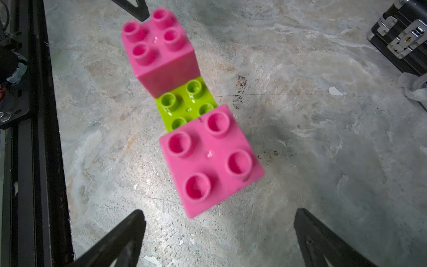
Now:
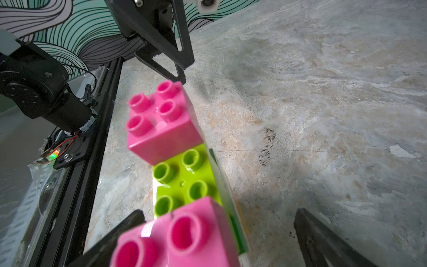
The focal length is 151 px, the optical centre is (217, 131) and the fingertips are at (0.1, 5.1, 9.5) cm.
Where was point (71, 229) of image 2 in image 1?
[43, 188]
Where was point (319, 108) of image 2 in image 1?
[282, 56]
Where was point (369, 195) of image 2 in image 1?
[312, 124]
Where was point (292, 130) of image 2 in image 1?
[260, 77]
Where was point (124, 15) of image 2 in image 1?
out of view
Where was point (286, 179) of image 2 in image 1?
[255, 118]
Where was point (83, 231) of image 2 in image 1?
[57, 188]
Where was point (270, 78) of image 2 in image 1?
[240, 23]
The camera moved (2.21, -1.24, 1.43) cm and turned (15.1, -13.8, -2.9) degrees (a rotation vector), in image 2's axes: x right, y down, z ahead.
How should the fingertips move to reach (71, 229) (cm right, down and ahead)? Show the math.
Match in image 1: (43, 188)
Lens distortion: small, but non-square pixels can throw off triangulation
Estimated depth ≈ 21.3 cm
Right of the camera ≈ -20.8 cm
Down from the camera ≈ 13.0 cm
Offset = (right, down, depth) − fingertips = (-20.8, 13.0, 21.3) − (0.1, 5.1, 9.5) = (-20.9, 7.9, 11.8) cm
Between the fingers? no
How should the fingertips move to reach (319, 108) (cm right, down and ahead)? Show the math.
Match in image 1: (282, 56)
Lens distortion: small, but non-square pixels can throw off triangulation
Estimated depth ≈ 22.4 cm
Right of the camera ≈ 15.1 cm
Down from the camera ≈ -3.2 cm
Offset = (right, down, depth) − fingertips = (15.1, -3.2, 22.4) − (0.1, 5.1, 9.5) = (15.0, -8.3, 12.9) cm
Between the fingers? no
